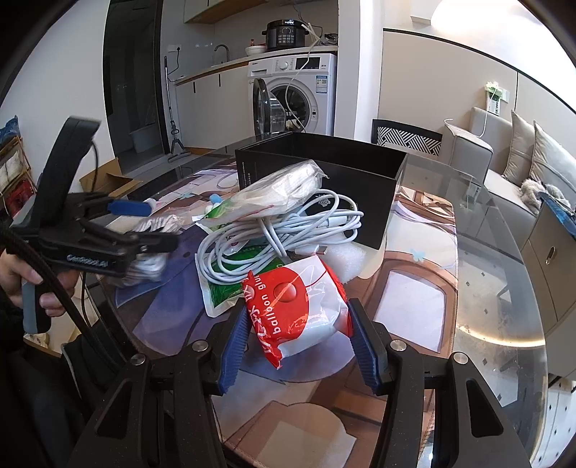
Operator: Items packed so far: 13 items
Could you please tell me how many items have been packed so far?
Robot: 13 items
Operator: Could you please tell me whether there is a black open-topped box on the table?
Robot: Yes, there is a black open-topped box on the table.
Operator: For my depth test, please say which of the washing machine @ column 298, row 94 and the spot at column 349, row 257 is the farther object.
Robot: the washing machine @ column 298, row 94
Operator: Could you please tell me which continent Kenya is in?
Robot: Africa
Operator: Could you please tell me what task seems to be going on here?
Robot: Picking up a wrapped package
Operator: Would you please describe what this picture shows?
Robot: A black gripper holds a shiny red and white package over a round-patterned table with a bundled cable, other packages and a black box, while another hand-held gripper reaches in from the left.
